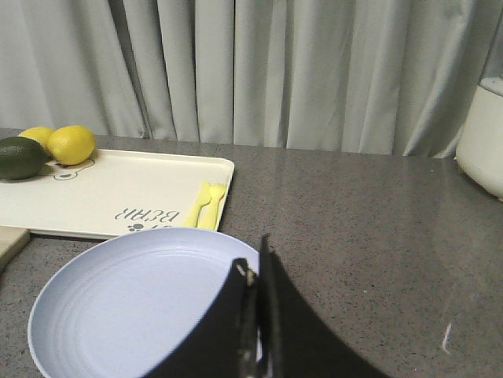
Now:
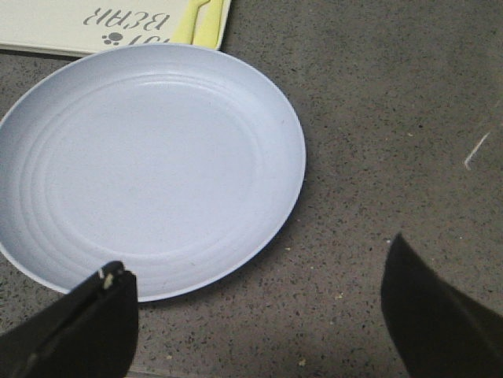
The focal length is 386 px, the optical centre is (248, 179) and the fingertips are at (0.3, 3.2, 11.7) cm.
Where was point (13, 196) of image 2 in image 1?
[49, 338]
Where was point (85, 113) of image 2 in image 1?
[110, 277]
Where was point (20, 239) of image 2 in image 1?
[53, 368]
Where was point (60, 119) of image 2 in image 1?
[90, 282]
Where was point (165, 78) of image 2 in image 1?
[174, 252]
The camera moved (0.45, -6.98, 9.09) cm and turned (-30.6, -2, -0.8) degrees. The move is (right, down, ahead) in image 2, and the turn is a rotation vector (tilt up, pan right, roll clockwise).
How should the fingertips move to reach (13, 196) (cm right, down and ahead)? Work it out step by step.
In image 1: (49, 338)
Lens distortion: small
Corrected for the turn = (49, 338) rotated by (30.6, 2, 0.8) degrees = (77, 120)
Disparity in y = 120 − 196 = -76 px
Pixels from centre = 120 − 179 = -59 px
Depth = (focal length × move down − pixels from centre × move ahead) ÷ disparity = (386 × (-6.98) − (-59) × 9.09) ÷ (-76) = (-2694.28 − (-536.31)) ÷ (-76) = -2157.97 ÷ (-76) = 28.4 cm
Right of the camera ≈ -17.1 cm
Down from the camera ≈ 1.2 cm
Offset = (right, down, depth) − fingertips = (-17.1, 1.2, 28.4) − (0.3, 3.2, 11.7) = (-17.4, -2.0, 16.7) cm
Is that point where the fingertips would close? no
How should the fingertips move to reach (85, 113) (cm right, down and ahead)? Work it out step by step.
In image 1: (110, 277)
Lens distortion: small
Corrected for the turn = (110, 277) rotated by (30.6, 2, 0.8) degrees = (124, 64)
Disparity in y = 64 − 113 = -49 px
Pixels from centre = 64 − 179 = -115 px
Depth = (focal length × move down − pixels from centre × move ahead) ÷ disparity = (386 × (-6.98) − (-115) × 9.09) ÷ (-49) = (-2694.28 − (-1045.35)) ÷ (-49) = -1648.93 ÷ (-49) = 33.7 cm
Right of the camera = (x − centre x) × depth ÷ focal length = (85 − 248) × 33.7 ÷ 386 = -14.2 cm
Down from the camera = (y − centre y) × depth ÷ focal length = (113 − 179) × 33.7 ÷ 386 = -5.8 cm
Offset = (right, down, depth) − fingertips = (-14.2, -5.8, 33.7) − (0.3, 3.2, 11.7) = (-14.5, -9.0, 22.0) cm
Is that point where the fingertips would close? no
